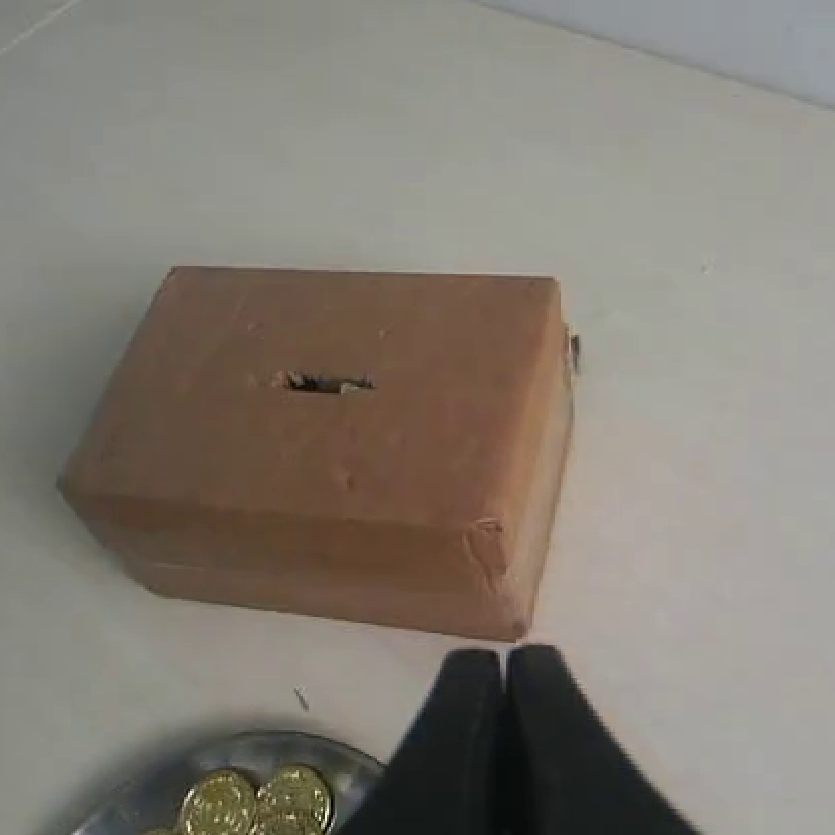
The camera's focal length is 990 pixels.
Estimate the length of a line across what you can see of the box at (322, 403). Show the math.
True span ≈ 16.0 cm
Edge pixels: (294, 610), (340, 272)
Span in pixels = √((340 − 294)² + (610 − 272)²) = 341 px
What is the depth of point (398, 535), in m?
0.386
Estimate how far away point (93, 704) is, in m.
0.476
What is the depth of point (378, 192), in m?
0.661
